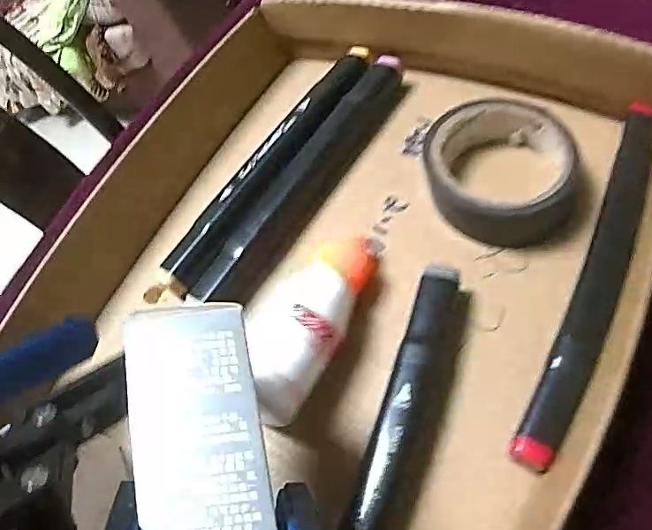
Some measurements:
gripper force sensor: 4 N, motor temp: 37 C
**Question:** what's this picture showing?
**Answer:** A wrist or gripper camera view into a shallow cardboard tray on a dark purple surface, holding stationery items, with dark hardware at the lower left.

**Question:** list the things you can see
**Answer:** Black markers, a roll of dark tape, a white bottle with an orange cap, a pale box with printed text, a cardboard tray and some dark purple cloth.

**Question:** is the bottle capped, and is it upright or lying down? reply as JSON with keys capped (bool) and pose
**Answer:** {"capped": true, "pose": "lying down"}

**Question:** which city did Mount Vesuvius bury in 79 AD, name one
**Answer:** Pompeii was buried by the eruption of Vesuvius in 79 AD.

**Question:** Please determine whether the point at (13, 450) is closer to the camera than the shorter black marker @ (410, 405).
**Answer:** Yes

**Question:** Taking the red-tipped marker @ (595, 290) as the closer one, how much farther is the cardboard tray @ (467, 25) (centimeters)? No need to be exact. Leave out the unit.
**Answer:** 6

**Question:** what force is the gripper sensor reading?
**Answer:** The gripper force sensor reads 4 N.

